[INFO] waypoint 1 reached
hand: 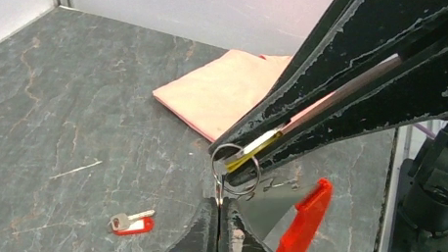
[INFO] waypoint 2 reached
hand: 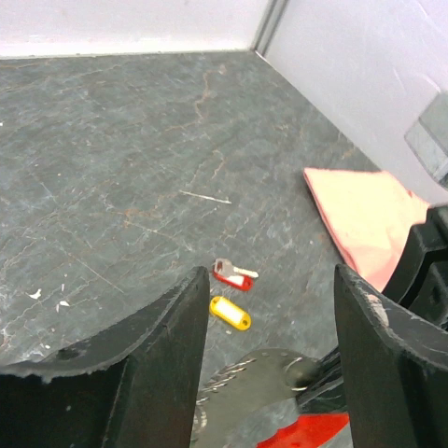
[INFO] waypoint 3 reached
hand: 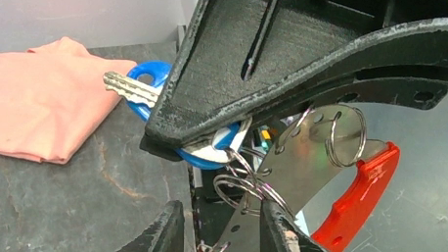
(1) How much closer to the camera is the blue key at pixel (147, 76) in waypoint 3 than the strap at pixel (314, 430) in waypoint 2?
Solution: 84 millimetres
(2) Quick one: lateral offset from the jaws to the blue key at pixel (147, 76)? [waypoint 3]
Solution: Left 27 millimetres
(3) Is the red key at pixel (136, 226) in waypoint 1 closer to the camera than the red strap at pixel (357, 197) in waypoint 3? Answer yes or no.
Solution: No
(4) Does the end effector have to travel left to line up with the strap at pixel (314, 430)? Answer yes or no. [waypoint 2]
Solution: No
